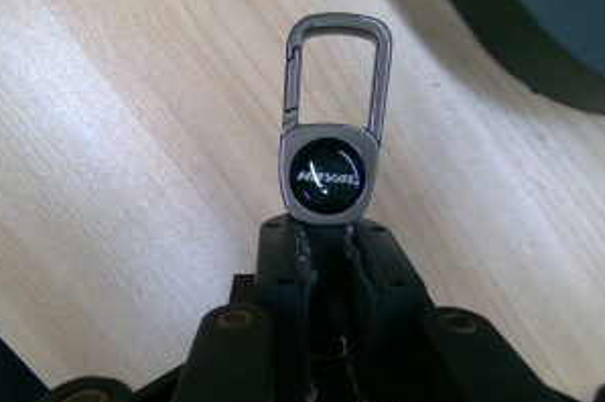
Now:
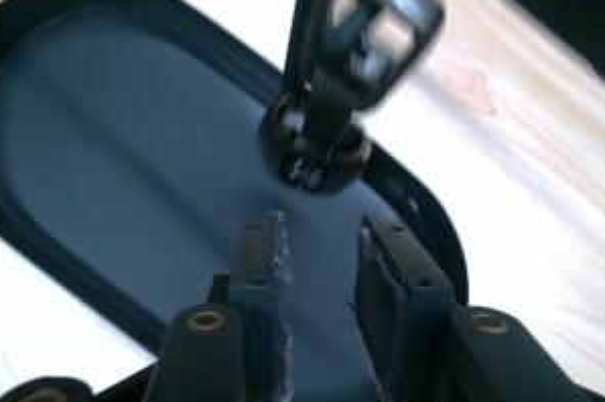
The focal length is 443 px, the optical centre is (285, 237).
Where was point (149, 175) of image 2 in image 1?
out of view
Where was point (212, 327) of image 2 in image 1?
on the gripper
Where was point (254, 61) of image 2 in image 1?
out of view
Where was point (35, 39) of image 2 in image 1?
out of view
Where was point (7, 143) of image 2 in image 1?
out of view
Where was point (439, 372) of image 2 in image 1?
on the gripper
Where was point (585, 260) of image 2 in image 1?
out of view
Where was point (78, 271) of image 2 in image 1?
out of view
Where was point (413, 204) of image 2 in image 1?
out of view
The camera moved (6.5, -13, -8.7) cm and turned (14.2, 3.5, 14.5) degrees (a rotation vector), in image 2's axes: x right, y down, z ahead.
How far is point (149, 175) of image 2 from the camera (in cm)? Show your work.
In image 1: out of view, so can't triangulate
Depth by eye ≈ 25.0 cm
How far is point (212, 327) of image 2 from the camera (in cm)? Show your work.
In image 1: it moves with the camera, so can't triangulate
Depth by eye ≈ 7.2 cm
